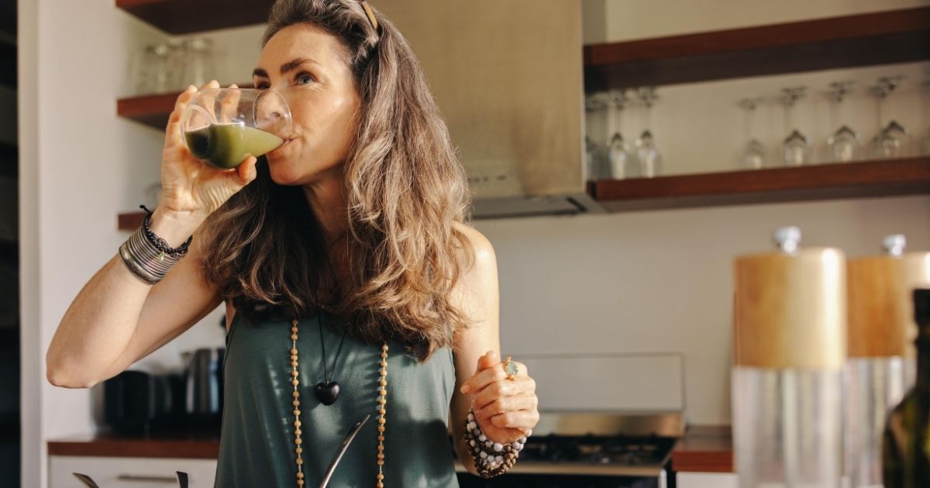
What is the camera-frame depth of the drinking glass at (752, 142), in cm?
252.1
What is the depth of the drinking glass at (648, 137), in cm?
259.4
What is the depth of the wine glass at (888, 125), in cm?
238.9
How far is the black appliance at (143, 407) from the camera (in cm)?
268.9
